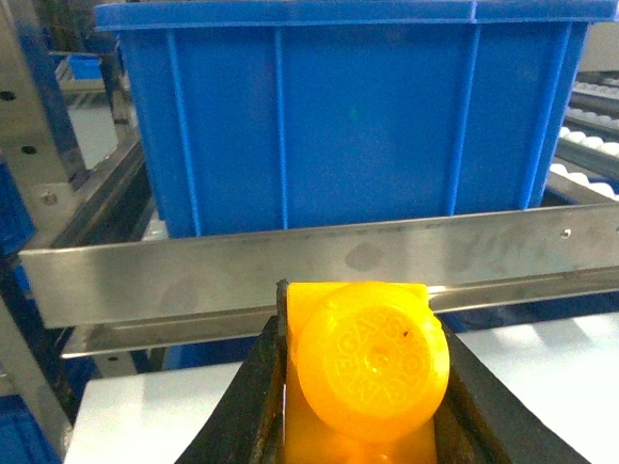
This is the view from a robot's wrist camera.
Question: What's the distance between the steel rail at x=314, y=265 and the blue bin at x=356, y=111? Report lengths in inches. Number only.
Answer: 4.7

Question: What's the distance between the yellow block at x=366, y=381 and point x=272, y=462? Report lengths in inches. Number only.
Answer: 0.9

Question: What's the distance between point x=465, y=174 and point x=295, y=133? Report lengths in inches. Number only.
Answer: 5.5

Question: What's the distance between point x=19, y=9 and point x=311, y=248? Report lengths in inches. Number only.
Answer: 11.9

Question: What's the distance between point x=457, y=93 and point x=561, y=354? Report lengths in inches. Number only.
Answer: 12.6

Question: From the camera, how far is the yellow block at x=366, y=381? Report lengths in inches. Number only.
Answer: 2.7

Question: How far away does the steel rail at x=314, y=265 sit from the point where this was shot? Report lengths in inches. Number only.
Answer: 13.2

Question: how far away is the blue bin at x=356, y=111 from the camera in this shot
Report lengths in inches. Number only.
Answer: 11.8

